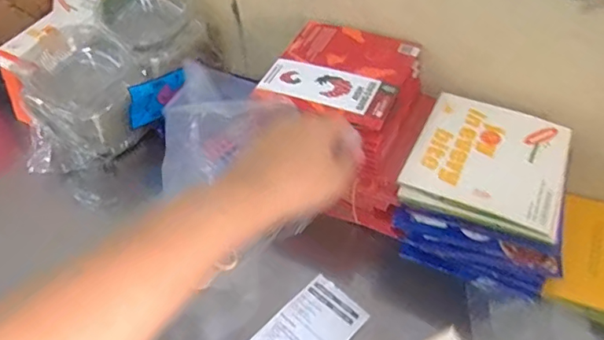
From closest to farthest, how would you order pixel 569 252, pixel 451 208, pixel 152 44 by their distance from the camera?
pixel 451 208, pixel 569 252, pixel 152 44

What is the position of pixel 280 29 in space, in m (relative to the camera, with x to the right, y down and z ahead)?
(-0.032, -0.208, 0.749)

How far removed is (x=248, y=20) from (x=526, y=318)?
55.7cm

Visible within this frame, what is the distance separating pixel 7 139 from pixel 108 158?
28.3cm

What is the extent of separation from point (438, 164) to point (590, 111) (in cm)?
24.1

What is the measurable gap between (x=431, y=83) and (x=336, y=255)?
0.266 m

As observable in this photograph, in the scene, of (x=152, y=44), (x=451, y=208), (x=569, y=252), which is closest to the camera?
(x=451, y=208)

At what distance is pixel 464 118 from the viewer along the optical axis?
615mm

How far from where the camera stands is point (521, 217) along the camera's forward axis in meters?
0.518

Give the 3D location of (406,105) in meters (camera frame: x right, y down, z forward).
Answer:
(0.134, -0.082, 0.648)

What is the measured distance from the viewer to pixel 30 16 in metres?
0.801

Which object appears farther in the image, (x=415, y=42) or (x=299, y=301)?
(x=415, y=42)

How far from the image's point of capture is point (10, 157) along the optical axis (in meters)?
0.884

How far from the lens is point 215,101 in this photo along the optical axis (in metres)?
0.601

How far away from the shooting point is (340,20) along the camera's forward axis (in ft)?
2.284

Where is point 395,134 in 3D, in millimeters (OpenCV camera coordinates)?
(118, -45, 634)

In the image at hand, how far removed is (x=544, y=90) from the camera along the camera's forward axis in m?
0.654

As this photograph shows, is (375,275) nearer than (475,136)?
No

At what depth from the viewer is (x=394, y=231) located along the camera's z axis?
626mm

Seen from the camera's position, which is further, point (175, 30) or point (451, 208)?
point (175, 30)

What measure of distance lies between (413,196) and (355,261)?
0.535 ft

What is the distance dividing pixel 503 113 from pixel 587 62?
4.84 inches

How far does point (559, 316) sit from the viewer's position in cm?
56.8
